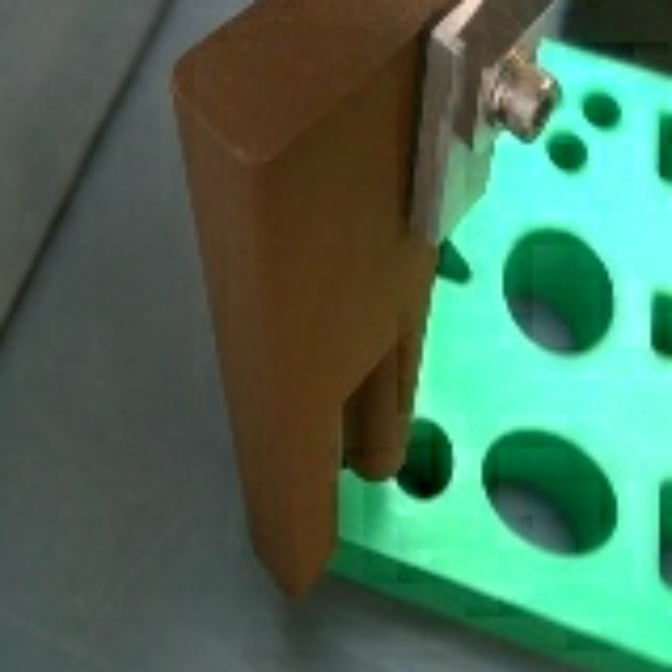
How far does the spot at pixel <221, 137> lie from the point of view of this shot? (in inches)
4.2 inches
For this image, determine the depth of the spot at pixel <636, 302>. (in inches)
11.8 inches
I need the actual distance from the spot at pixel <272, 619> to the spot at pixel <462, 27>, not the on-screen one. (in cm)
23.5 centimeters
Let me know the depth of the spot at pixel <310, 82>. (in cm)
10.8 centimeters
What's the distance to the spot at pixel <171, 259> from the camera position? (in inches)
14.1 inches
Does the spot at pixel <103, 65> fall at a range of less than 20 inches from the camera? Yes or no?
yes
